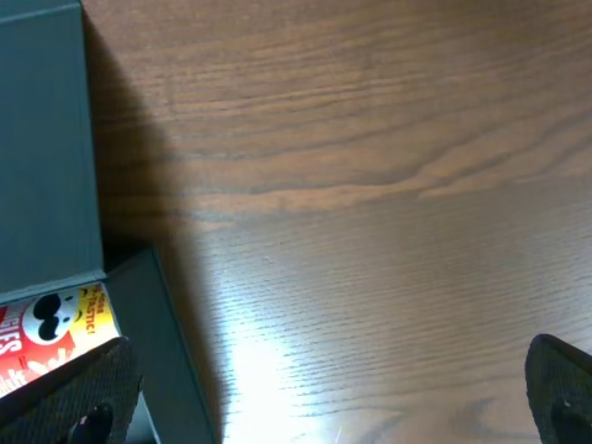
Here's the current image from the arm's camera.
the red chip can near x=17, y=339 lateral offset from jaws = 17.8cm to the left.
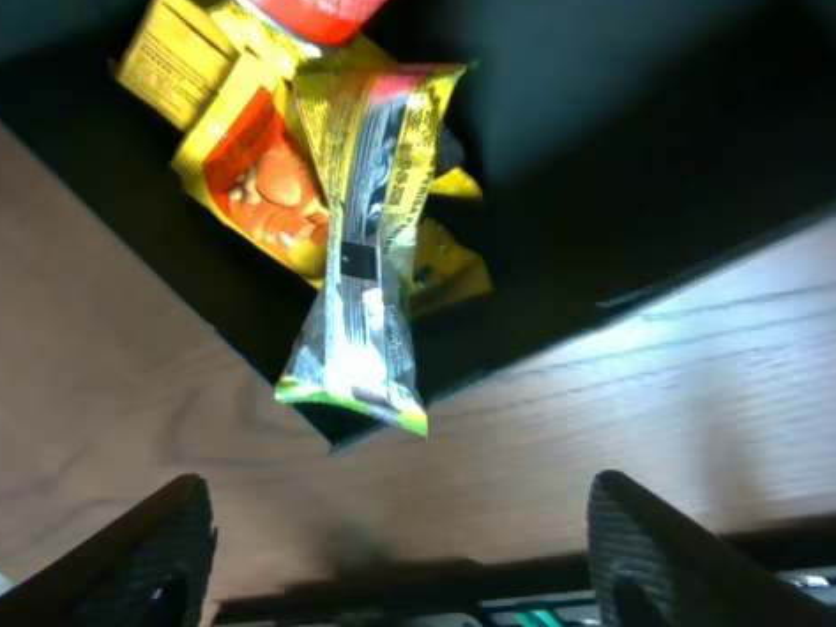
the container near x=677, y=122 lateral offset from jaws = 9.4cm to the right.
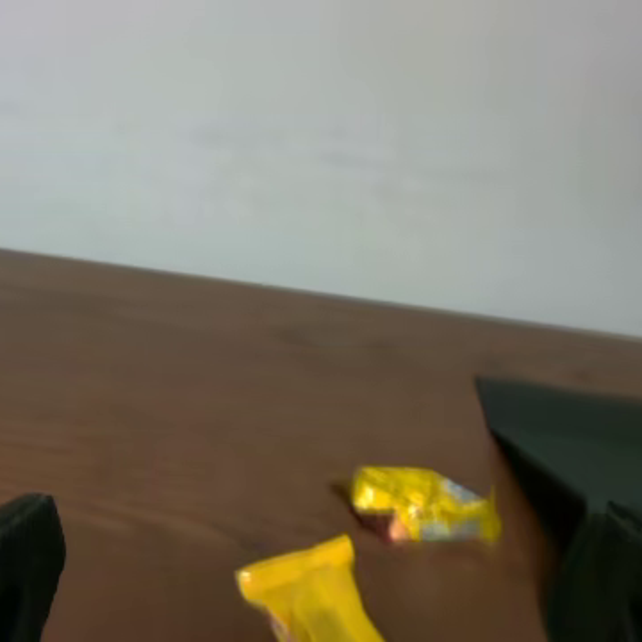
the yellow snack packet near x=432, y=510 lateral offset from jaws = 6.6cm to the right.
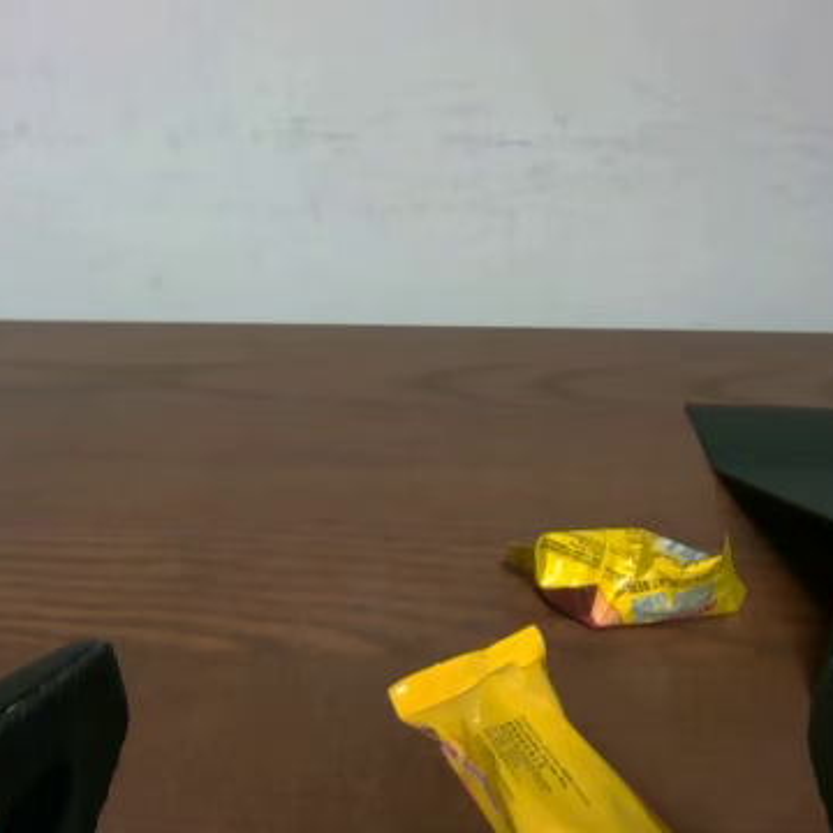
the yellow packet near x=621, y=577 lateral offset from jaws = 7.0cm to the right.
